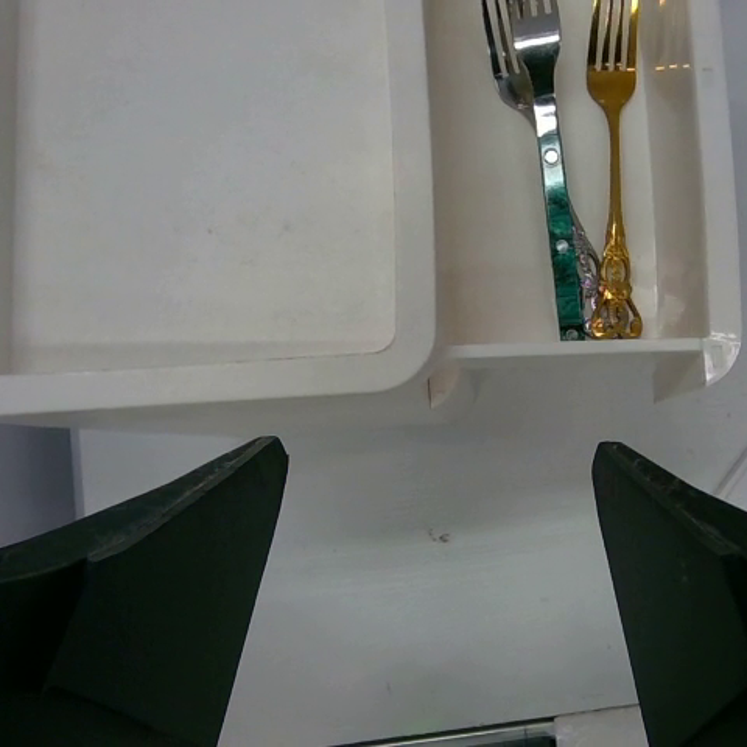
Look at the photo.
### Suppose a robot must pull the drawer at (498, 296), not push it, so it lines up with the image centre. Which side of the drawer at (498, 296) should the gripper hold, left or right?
left

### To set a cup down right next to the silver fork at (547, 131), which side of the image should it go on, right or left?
right

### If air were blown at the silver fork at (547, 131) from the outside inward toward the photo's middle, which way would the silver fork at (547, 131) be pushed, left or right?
left

